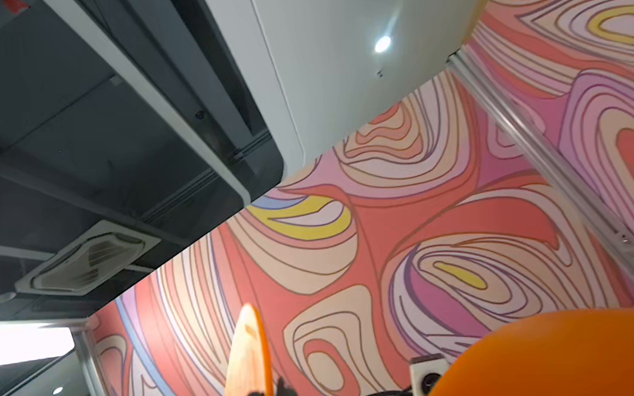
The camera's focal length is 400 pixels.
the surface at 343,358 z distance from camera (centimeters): 81.9
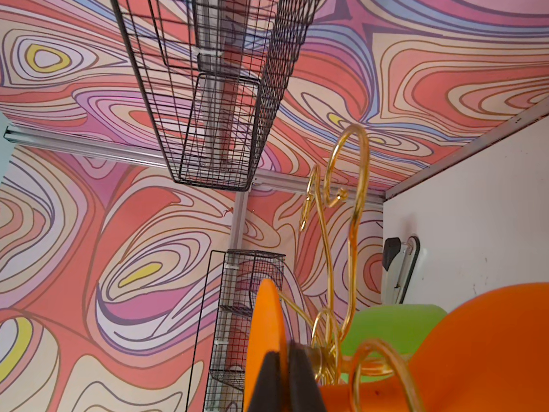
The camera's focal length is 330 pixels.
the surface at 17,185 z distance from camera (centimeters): 79.0
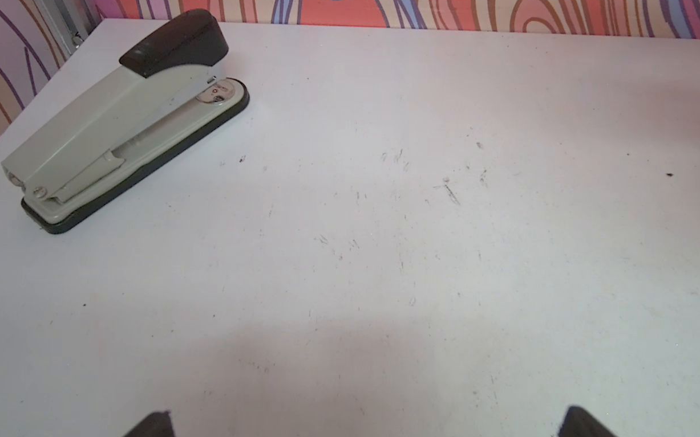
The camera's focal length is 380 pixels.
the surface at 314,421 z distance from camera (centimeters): 16.1
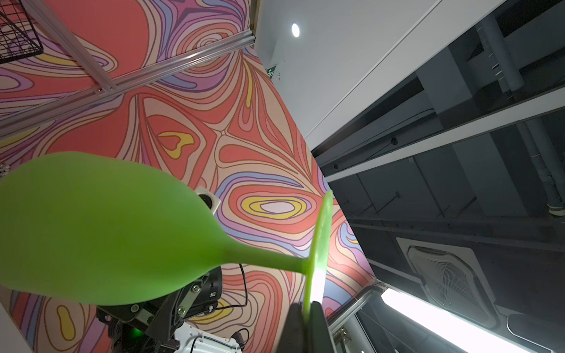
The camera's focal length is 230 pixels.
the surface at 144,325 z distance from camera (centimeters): 21.2
